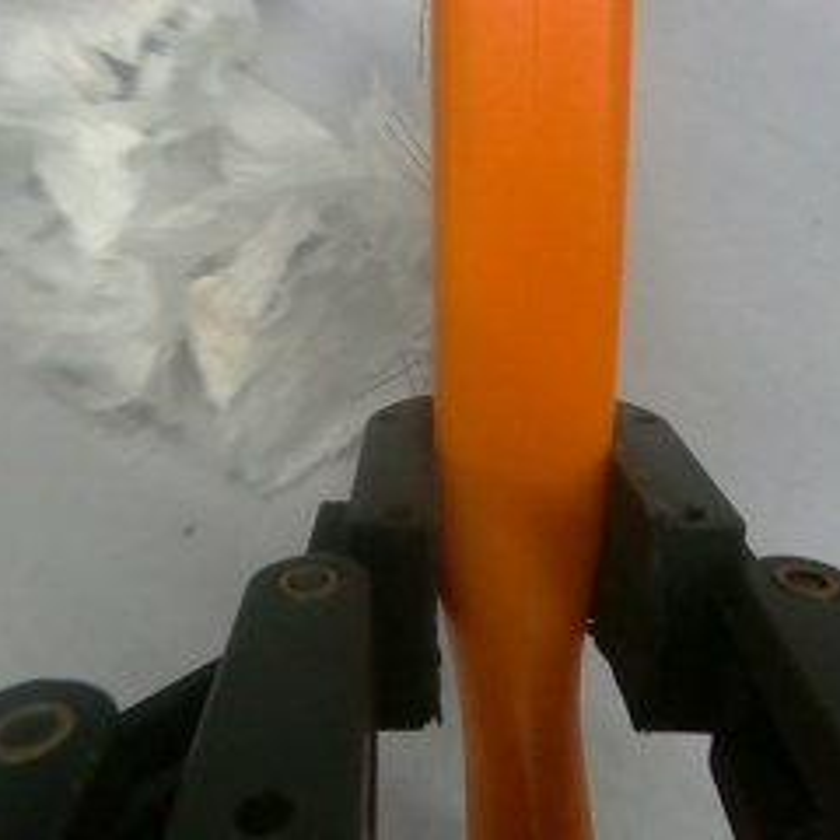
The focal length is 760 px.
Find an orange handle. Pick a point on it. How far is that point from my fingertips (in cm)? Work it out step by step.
Where the fingertips would meet: at (503, 463), depth ≈ 11.2 cm
Orange handle: at (530, 54), depth ≈ 7.8 cm
Ahead = object depth − fingertip depth = 7.8 − 11.2 = -3.4 cm
Right of the fingertips ≈ 0.0 cm
Down from the fingertips ≈ -4.4 cm
Total distance = √(ahead² + right² + down²) = √((-3.4)² + 0.0² + (-4.4)²) = 5.6 cm
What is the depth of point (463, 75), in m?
0.079
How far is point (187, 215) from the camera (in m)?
0.185
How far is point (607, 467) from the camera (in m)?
0.091
